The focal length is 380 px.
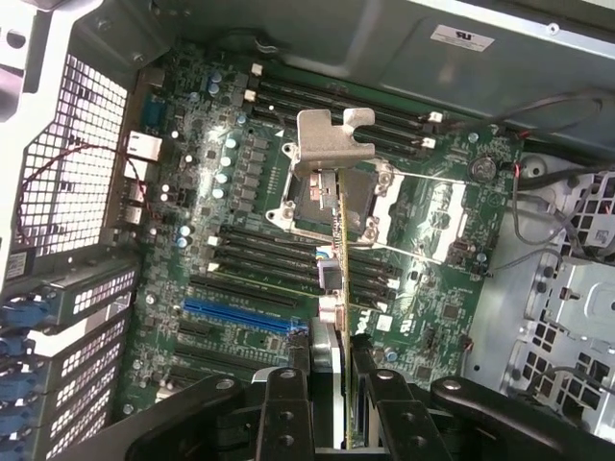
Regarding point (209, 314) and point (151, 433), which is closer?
point (151, 433)

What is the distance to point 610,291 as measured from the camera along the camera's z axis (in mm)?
243

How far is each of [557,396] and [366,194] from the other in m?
0.220

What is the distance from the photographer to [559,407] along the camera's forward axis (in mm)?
291

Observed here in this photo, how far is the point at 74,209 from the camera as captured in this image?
0.234 metres

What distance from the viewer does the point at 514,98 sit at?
0.258 m

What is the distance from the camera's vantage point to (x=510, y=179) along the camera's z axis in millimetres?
316

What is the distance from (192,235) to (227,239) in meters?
0.030

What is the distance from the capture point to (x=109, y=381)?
0.301 metres

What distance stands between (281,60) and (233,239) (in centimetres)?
14.8

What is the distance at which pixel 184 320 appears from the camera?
0.319 m

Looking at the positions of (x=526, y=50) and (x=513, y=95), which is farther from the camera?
(x=513, y=95)

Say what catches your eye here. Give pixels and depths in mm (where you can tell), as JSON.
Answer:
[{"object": "gpu", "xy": [337, 226]}, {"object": "processor socket", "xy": [370, 206], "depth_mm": 312}]

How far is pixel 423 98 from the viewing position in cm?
30.0

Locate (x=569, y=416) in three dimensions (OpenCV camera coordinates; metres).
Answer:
(0.197, 0.136, 0.280)

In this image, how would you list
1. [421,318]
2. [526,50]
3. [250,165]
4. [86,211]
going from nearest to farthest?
[526,50] → [86,211] → [250,165] → [421,318]

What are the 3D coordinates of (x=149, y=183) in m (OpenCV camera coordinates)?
(-0.125, -0.041, 0.301)

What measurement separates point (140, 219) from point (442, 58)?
0.799 ft
